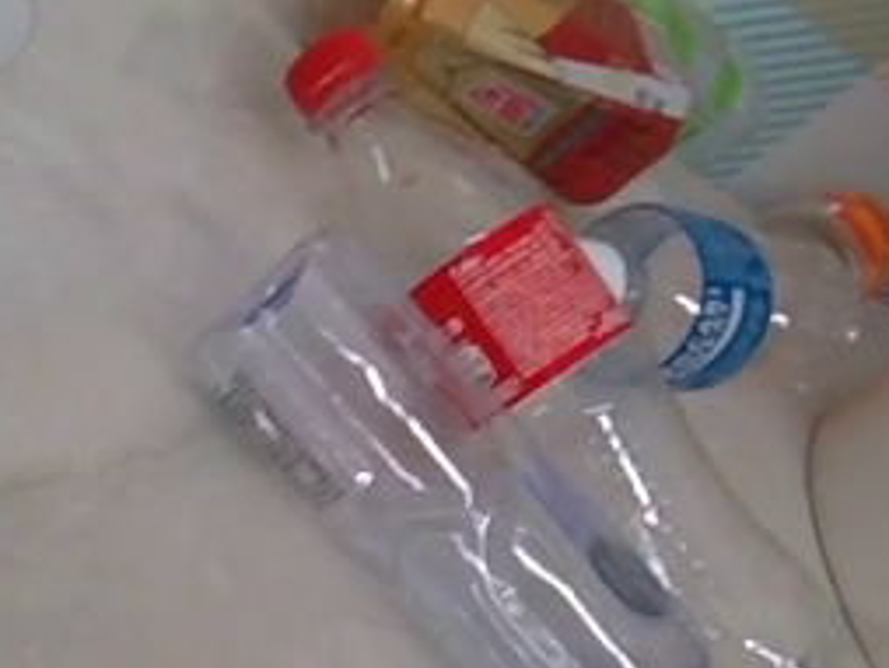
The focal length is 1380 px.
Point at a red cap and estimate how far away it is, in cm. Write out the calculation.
Position in the image: (344, 61)
Opposite edges: (289, 97), (372, 39)
Apparent size = √((372 − 289)² + (97 − 39)²) = 101 px
Real size ≈ 3.1 cm
Distance = focal length × real size / apparent size = 1380 × 3.1 / 101 = 42.4 cm
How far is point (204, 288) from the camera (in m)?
0.391
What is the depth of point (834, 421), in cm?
59.1
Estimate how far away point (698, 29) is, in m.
0.577
